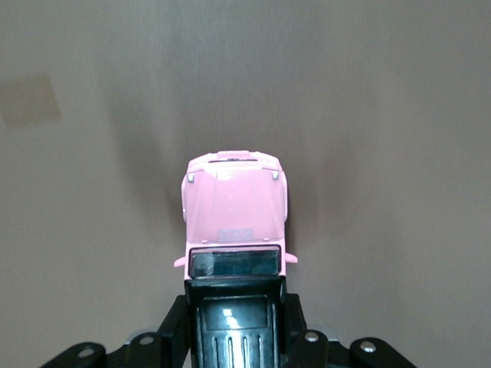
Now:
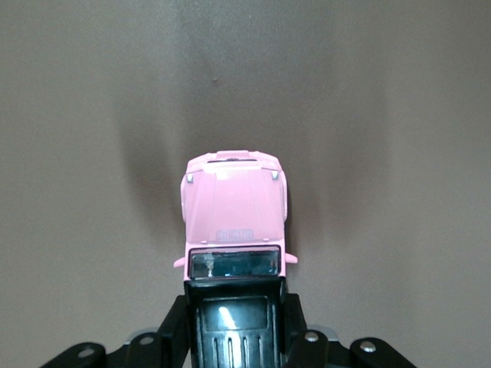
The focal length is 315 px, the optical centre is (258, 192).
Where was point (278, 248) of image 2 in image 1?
moved
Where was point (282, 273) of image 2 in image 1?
moved
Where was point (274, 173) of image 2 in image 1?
moved
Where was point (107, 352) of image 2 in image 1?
on the gripper
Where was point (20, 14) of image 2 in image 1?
out of view
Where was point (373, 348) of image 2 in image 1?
on the gripper
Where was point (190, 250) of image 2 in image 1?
moved
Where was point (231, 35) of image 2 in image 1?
out of view
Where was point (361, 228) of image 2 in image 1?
out of view
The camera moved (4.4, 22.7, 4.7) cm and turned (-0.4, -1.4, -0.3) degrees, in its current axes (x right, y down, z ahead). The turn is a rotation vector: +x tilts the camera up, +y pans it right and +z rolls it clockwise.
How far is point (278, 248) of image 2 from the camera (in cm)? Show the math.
Same point in image 1: it moved, so can't triangulate
Depth by eye: about 13.9 cm
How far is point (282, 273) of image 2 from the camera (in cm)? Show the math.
Same point in image 1: it moved, so can't triangulate
Depth by eye: about 13.6 cm
